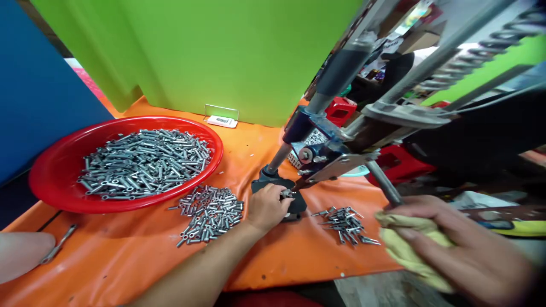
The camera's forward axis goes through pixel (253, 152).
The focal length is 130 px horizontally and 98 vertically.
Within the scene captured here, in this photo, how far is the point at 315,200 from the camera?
394 millimetres

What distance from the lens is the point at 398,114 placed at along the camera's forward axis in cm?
9.6

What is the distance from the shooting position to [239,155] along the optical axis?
47.2 cm

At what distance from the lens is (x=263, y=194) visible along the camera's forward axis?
286mm

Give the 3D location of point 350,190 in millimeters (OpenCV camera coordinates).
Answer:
(319, 165, 436)

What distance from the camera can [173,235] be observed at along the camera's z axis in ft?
0.91

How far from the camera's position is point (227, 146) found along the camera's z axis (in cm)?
49.5

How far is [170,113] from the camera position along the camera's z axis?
1.922ft

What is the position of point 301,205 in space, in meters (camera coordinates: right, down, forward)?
(0.121, 0.181, 0.340)

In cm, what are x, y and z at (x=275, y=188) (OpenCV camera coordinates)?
(4.8, 10.8, 29.6)

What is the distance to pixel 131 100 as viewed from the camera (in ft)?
1.83

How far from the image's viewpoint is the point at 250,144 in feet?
1.73

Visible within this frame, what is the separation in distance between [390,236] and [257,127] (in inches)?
22.47

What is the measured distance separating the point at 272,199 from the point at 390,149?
1488 millimetres
